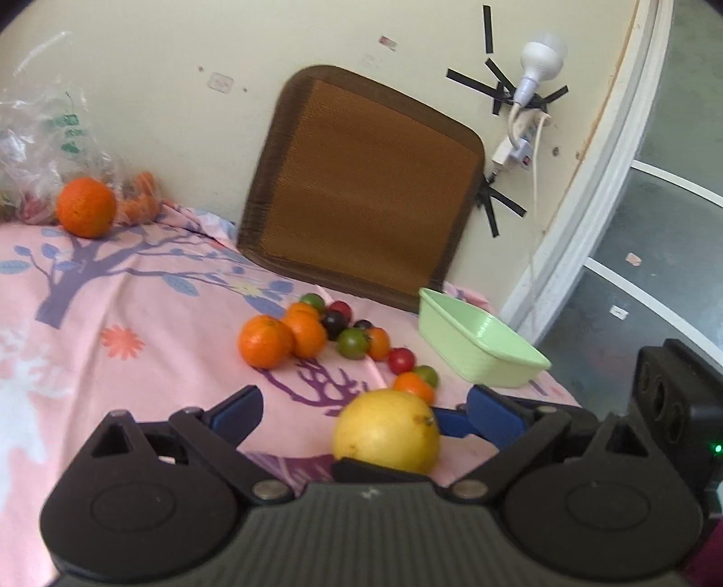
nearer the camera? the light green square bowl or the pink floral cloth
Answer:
The pink floral cloth.
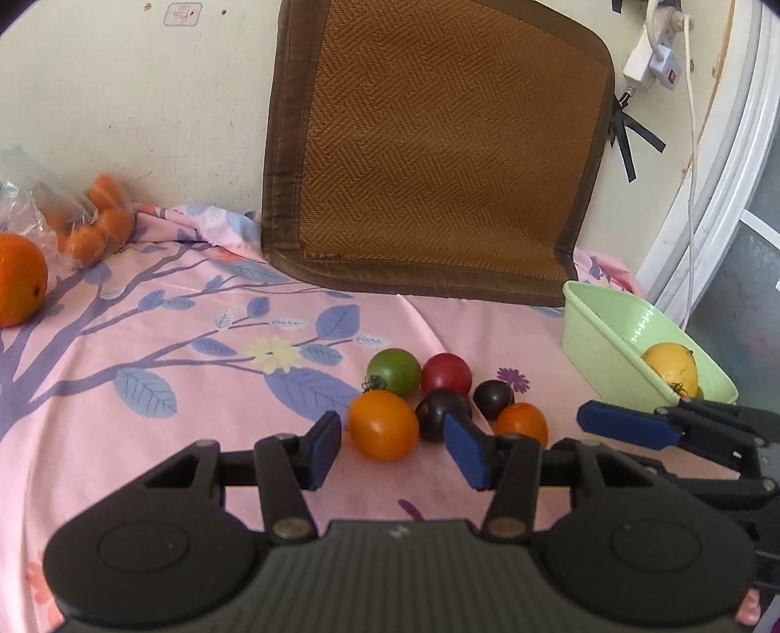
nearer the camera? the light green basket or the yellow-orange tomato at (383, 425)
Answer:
The yellow-orange tomato.
